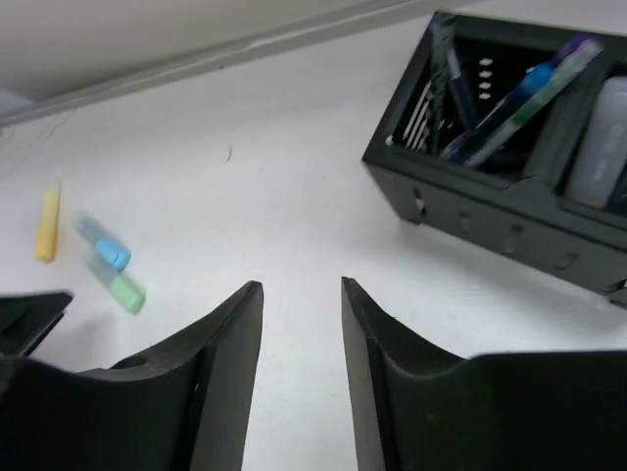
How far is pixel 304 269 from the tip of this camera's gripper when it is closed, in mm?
225

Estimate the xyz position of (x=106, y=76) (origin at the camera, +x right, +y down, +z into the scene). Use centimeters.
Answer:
(-32.3, -25.0, 59.1)

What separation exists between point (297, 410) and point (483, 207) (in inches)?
9.62

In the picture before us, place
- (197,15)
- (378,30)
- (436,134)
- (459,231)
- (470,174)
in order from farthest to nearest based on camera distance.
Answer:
(197,15)
(378,30)
(459,231)
(436,134)
(470,174)

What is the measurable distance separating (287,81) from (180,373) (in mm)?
420

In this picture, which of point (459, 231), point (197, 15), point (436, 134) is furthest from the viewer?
point (197, 15)

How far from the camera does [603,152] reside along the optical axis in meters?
0.21

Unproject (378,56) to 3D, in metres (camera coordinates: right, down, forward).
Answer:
(0.065, -0.187, 0.397)

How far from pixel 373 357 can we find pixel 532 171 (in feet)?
0.54

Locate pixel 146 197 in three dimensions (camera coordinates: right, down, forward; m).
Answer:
(-0.209, -0.050, 0.477)

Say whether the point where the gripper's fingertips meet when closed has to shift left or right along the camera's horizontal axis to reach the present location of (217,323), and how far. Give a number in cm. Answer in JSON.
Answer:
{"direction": "left", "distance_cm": 2.0}

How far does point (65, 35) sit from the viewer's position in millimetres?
503

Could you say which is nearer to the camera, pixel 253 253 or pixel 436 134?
pixel 436 134

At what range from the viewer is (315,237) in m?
0.38

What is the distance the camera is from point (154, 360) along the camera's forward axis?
2.94 inches

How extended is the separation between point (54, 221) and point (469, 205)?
1.797 feet

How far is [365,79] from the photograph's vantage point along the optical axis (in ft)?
1.30

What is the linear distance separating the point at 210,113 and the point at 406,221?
0.910 feet

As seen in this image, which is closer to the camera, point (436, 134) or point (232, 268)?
point (436, 134)

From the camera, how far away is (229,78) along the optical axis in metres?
0.47

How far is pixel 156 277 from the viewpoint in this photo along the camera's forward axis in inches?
17.40

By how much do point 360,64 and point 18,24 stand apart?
44.0 cm

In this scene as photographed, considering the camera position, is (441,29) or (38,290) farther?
(38,290)

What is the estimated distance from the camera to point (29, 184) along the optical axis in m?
0.58

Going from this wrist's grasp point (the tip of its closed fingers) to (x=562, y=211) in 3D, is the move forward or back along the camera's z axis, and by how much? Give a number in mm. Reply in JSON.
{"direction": "forward", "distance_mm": 37}

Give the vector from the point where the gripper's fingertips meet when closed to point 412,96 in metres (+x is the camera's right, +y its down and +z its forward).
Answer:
(0.064, -0.104, 0.083)

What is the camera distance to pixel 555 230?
0.19 meters
